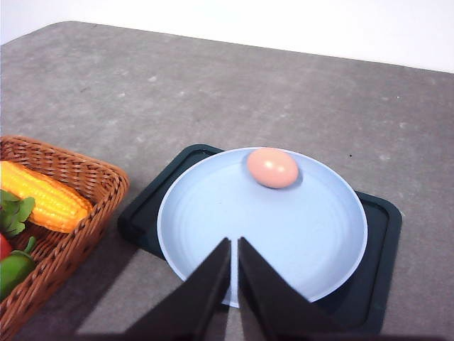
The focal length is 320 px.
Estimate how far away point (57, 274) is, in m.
0.25
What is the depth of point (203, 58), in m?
0.65
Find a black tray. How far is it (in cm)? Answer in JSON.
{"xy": [357, 305], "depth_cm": 27.0}
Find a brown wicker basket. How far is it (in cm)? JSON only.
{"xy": [59, 252], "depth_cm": 25.0}
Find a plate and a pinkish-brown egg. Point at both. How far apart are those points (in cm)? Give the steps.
Plate: pixel (306, 226), depth ≈ 32.6 cm
Pinkish-brown egg: pixel (272, 166), depth ≈ 34.1 cm
Difference in the image plane ≈ 7.0 cm
Depth difference = 34.1 - 32.6 = 1.5 cm
Straight-line distance = sqrt(difference in the image plane^2 + depth difference^2) = sqrt(7.0^2 + 1.5^2) = 7.2 cm
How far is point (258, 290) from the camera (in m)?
0.08
